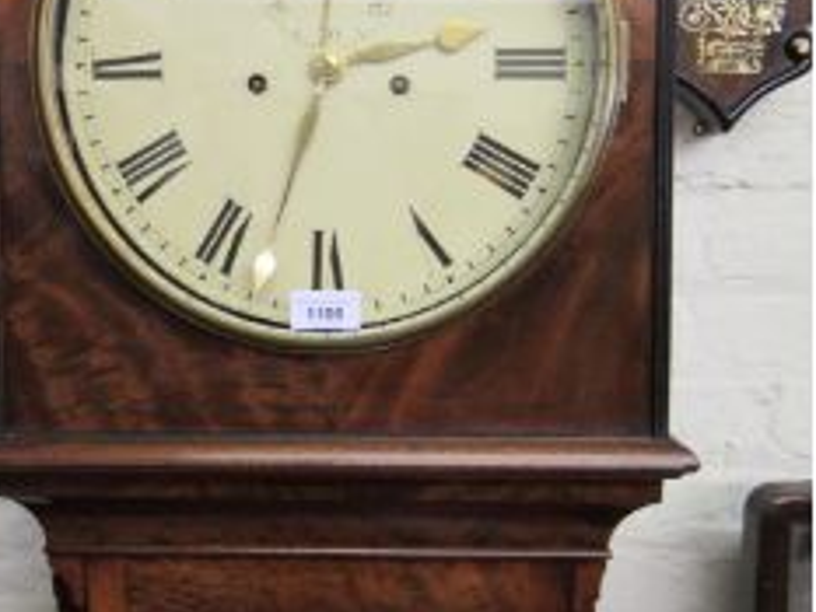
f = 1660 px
What's the z-distance of the hour hand at 404,47 from the camera?
[A] 63.2 inches [B] 38.7 inches [C] 23.7 inches
B
